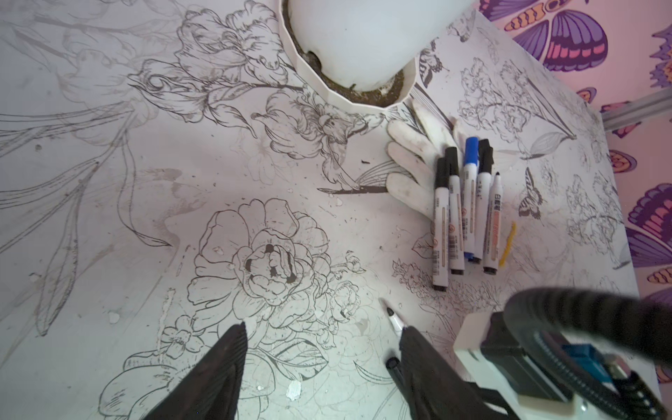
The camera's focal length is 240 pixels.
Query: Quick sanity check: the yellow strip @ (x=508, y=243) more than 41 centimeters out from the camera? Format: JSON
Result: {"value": false}
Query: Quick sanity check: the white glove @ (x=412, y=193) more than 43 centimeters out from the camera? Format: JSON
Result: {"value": false}
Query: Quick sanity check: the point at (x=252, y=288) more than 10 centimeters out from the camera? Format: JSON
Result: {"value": true}
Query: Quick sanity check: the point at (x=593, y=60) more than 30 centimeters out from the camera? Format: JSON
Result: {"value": true}
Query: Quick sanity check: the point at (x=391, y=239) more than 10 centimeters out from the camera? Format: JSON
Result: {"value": true}
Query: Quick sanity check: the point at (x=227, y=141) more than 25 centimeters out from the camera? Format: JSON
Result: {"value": false}
